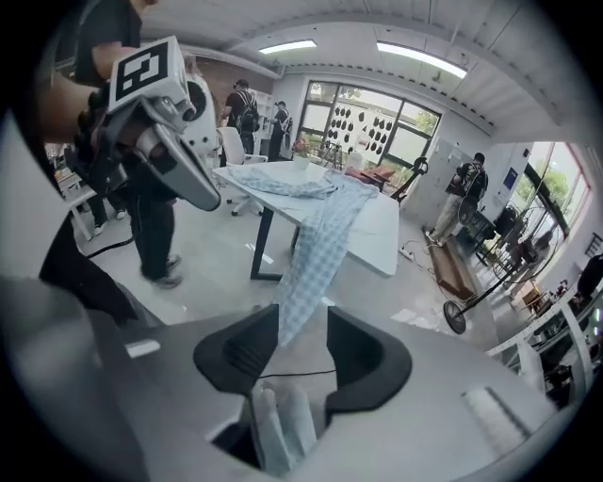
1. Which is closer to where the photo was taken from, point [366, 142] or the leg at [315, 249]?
leg at [315, 249]
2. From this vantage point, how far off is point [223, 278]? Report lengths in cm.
92.1
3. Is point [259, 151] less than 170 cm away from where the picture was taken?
No.
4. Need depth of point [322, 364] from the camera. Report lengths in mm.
651
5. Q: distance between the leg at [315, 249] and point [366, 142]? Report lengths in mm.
3511
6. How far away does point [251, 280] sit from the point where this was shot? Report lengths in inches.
38.1
